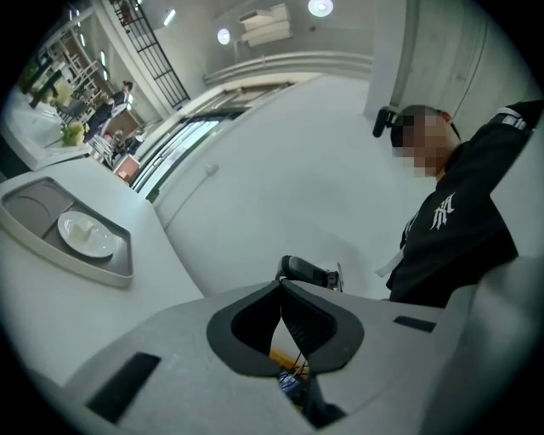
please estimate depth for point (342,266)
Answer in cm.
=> The camera sees point (342,266) at a depth of 45.5 cm.
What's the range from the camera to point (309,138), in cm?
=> Point (309,138) appears at a camera distance of 82.3 cm.
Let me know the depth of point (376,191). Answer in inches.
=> The distance from the camera to point (376,191) is 22.0 in.
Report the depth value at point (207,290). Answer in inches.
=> The range from the camera to point (207,290) is 20.1 in.
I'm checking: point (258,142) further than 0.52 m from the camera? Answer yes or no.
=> yes
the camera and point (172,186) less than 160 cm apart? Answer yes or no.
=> yes
